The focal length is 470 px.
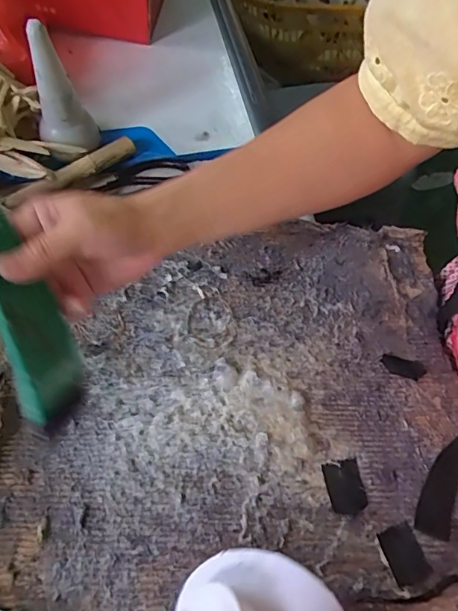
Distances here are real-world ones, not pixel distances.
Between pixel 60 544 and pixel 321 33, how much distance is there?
155.5 cm

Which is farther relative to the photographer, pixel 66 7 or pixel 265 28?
pixel 265 28

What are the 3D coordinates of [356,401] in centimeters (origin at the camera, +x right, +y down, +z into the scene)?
(11.3, 8.5, 41.7)

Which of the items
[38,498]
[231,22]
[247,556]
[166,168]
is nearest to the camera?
[247,556]

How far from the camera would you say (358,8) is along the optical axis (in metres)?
1.414

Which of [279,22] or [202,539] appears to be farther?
[279,22]

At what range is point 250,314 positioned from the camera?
0.454m

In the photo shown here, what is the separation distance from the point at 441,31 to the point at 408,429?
302 millimetres

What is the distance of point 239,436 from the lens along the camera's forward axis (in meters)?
0.395

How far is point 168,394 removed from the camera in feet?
1.347

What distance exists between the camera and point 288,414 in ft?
1.326

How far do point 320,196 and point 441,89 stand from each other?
0.340 feet

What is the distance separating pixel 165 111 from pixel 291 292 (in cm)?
31.4

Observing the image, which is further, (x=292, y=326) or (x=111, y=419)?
(x=292, y=326)

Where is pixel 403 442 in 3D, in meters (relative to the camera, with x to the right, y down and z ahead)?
(0.149, 0.116, 0.401)

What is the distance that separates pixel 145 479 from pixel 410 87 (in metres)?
0.331

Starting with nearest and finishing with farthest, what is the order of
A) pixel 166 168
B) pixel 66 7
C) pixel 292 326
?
pixel 292 326
pixel 166 168
pixel 66 7

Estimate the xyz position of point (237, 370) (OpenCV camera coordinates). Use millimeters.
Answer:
(8, 59, 425)

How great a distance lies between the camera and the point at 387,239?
496 millimetres

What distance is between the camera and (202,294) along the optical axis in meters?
0.458

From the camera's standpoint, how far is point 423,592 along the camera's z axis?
0.342 metres

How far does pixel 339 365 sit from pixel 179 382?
14.7 centimetres

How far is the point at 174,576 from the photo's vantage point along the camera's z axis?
0.343m
